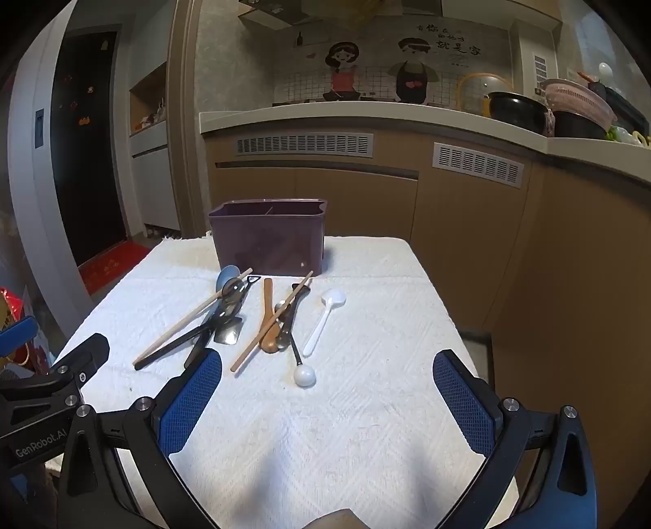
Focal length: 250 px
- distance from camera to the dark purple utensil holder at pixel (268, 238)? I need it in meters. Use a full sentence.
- The distance from the camera to the dark purple utensil holder at pixel (268, 238) is 0.371 m.
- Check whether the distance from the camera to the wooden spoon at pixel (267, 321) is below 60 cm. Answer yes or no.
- Yes
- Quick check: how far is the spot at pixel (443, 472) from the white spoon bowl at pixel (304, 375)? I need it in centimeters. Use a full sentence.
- Taking depth into account, the spot at pixel (443, 472) and the white spoon bowl at pixel (304, 375) are 16.4 cm apart.
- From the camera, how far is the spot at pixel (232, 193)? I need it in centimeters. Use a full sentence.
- The camera is separated from the spot at pixel (232, 193) by 104.7 cm.
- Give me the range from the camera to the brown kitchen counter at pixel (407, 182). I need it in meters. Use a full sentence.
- Along the camera's viewing axis, the brown kitchen counter at pixel (407, 182) is 0.728 m out.
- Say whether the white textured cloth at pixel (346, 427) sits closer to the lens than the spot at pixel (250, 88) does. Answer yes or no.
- Yes
